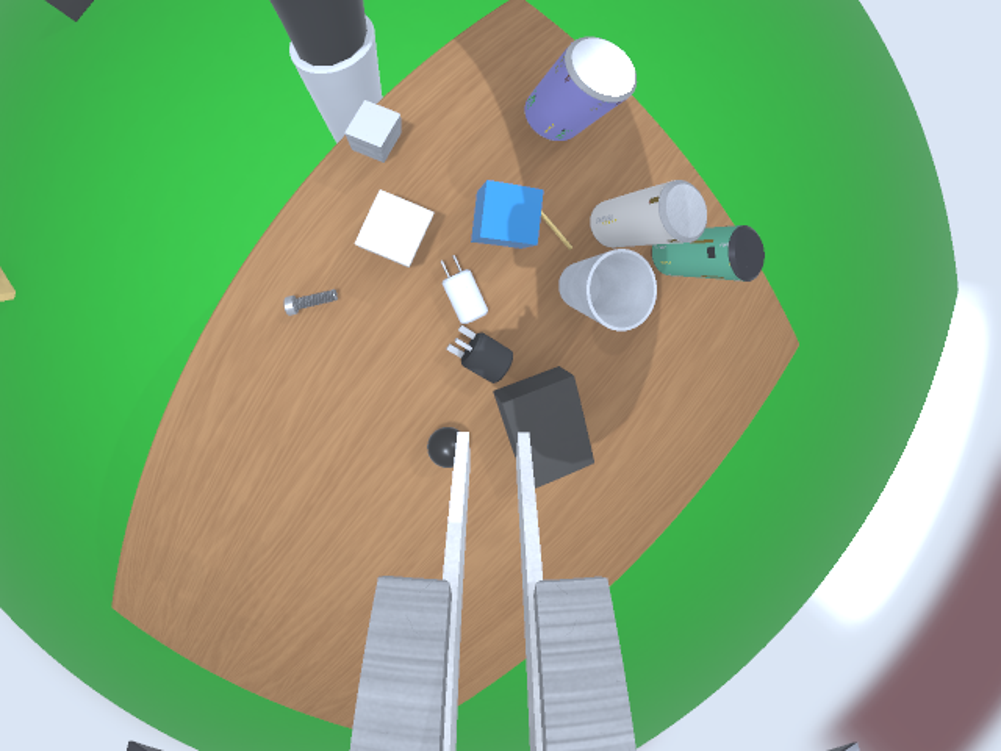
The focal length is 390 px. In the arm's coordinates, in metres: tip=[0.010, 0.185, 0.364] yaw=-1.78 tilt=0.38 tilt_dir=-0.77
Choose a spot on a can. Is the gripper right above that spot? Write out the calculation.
Can: at (651, 216)
Where the gripper would land: (432, 322)
Offset right in the picture ~ 0.166 m
Offset up in the picture ~ 0.102 m
Picture right, in the arm's axes = (cos(yaw), sin(yaw)) = (cos(-1.78), sin(-1.78)) = (-0.208, -0.978)
Picture up, in the arm's axes = (-sin(yaw), cos(yaw)) = (0.978, -0.208)
Move = offset right * picture right + offset up * picture up = 0.166 * (-0.208, -0.978) + 0.102 * (0.978, -0.208) = (0.065, -0.184) m
Target = tip + move = (0.010, 0.185) + (0.065, -0.184) = (0.075, 0.001) m
Length of the move = sqrt(0.065**2 + (-0.184)**2) = 0.195 m
Lined up (within 0.02 m)? 0.195 >= 0.02, so no
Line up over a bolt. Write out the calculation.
Bolt: at (308, 301)
Where the gripper would land: (432, 322)
Offset right in the picture ~ -0.121 m
Offset up in the picture ~ 0.027 m
Picture right, in the arm's axes = (cos(yaw), sin(yaw)) = (cos(-1.78), sin(-1.78)) = (-0.208, -0.978)
Picture up, in the arm's axes = (-sin(yaw), cos(yaw)) = (0.978, -0.208)
Move = offset right * picture right + offset up * picture up = -0.121 * (-0.208, -0.978) + 0.027 * (0.978, -0.208) = (0.052, 0.113) m
Target = tip + move = (0.010, 0.185) + (0.052, 0.113) = (0.062, 0.298) m
Length of the move = sqrt(0.052**2 + 0.113**2) = 0.124 m
Already lined up (within 0.02 m)? 0.124 >= 0.02, so no
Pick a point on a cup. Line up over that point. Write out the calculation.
Cup: at (610, 288)
Where the gripper would land: (432, 322)
Offset right in the picture ~ 0.181 m
Offset up in the picture ~ 0.037 m
Picture right, in the arm's axes = (cos(yaw), sin(yaw)) = (cos(-1.78), sin(-1.78)) = (-0.208, -0.978)
Picture up, in the arm's axes = (-sin(yaw), cos(yaw)) = (0.978, -0.208)
Move = offset right * picture right + offset up * picture up = 0.181 * (-0.208, -0.978) + 0.037 * (0.978, -0.208) = (-0.001, -0.185) m
Target = tip + move = (0.010, 0.185) + (-0.001, -0.185) = (0.009, 0.000) m
Length of the move = sqrt((-0.001)**2 + (-0.185)**2) = 0.185 m
Already lined up (within 0.02 m)? 0.185 >= 0.02, so no
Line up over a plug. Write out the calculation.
Plug: at (484, 355)
Where the gripper would land: (432, 322)
Offset right in the picture ~ 0.045 m
Offset up in the picture ~ -0.028 m
Picture right, in the arm's axes = (cos(yaw), sin(yaw)) = (cos(-1.78), sin(-1.78)) = (-0.208, -0.978)
Picture up, in the arm's axes = (-sin(yaw), cos(yaw)) = (0.978, -0.208)
Move = offset right * picture right + offset up * picture up = 0.045 * (-0.208, -0.978) + (-0.028) * (0.978, -0.208) = (-0.037, -0.038) m
Target = tip + move = (0.010, 0.185) + (-0.037, -0.038) = (-0.027, 0.147) m
Length of the move = sqrt((-0.037)**2 + (-0.038)**2) = 0.053 m
Already lined up (within 0.02 m)? 0.053 >= 0.02, so no
